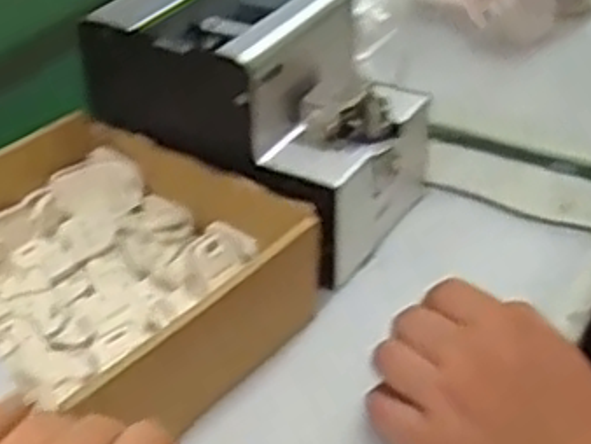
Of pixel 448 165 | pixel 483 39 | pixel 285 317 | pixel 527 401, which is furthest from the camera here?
pixel 483 39

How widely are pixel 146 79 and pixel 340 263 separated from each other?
0.518ft

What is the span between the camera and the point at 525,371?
0.470 meters

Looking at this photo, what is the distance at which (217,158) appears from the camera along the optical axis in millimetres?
589

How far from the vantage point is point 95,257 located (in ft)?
2.020

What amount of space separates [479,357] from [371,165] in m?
0.167

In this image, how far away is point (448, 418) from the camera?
1.549 feet

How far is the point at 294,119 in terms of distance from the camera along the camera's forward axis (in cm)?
61.5

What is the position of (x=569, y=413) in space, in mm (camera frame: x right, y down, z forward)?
(124, 86, 456)

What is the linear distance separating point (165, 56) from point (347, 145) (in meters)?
0.119

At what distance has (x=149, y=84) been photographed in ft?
1.939

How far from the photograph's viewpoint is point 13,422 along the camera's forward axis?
0.344m

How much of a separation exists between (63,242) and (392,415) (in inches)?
9.74

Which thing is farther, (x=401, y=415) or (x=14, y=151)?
(x=14, y=151)

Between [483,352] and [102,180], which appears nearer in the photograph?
[483,352]

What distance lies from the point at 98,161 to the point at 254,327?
0.156 metres

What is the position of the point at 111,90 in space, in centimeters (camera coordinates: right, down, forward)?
(-11.2, -8.0, 60.8)

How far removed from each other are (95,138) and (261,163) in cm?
12.0

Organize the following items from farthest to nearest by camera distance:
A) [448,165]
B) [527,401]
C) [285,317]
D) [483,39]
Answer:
[483,39] → [448,165] → [285,317] → [527,401]

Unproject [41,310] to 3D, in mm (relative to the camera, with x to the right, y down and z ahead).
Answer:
(-145, 50, 577)

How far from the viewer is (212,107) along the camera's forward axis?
57.5cm

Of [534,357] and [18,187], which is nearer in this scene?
[534,357]

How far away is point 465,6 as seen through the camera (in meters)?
0.858
